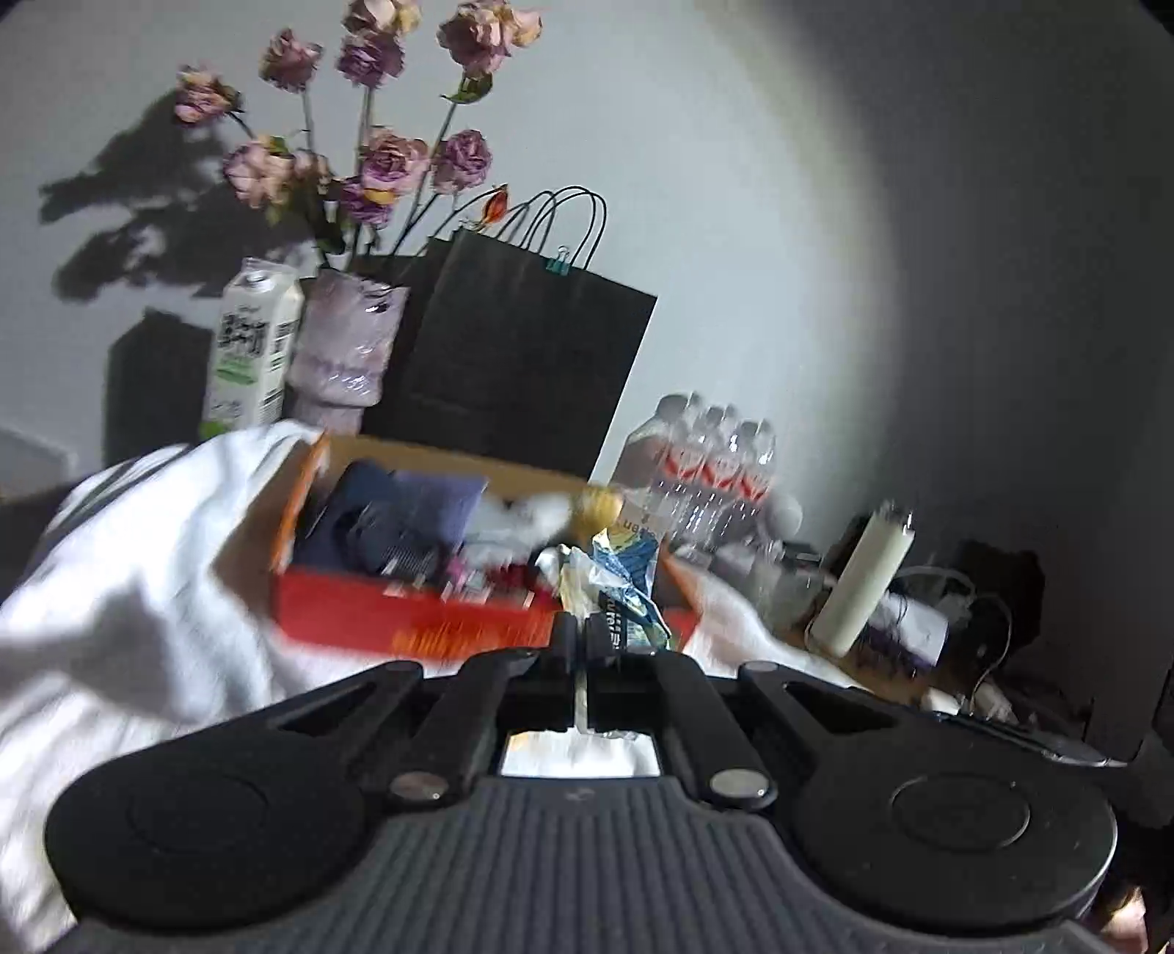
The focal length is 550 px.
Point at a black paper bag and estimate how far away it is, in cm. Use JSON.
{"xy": [519, 362], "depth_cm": 63.2}
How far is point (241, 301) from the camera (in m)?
0.48
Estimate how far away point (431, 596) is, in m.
0.35
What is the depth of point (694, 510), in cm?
85.0
